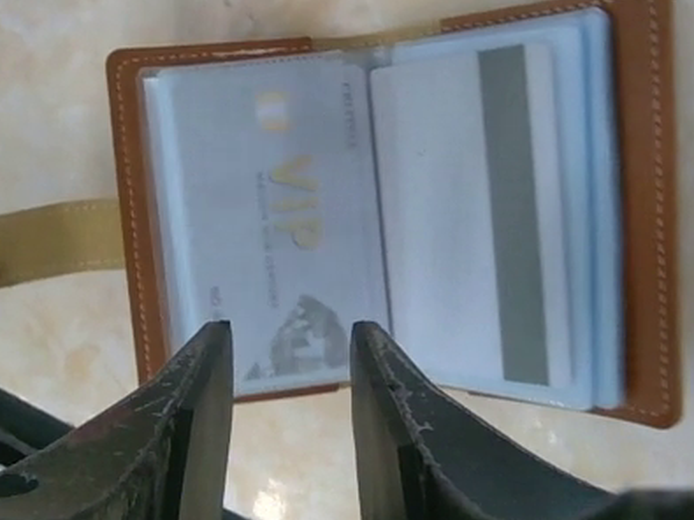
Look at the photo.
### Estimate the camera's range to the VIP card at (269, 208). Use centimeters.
Its depth is about 20.8 centimeters.

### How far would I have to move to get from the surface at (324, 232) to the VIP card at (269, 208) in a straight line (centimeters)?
It's about 1.7 centimeters.

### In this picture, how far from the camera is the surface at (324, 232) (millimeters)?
214 millimeters, roughly.

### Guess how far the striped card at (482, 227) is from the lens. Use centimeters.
Looks like 20.0 centimeters.

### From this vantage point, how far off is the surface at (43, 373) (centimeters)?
Roughly 31.5 centimeters from the viewpoint.

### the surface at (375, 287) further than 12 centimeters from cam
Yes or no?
yes

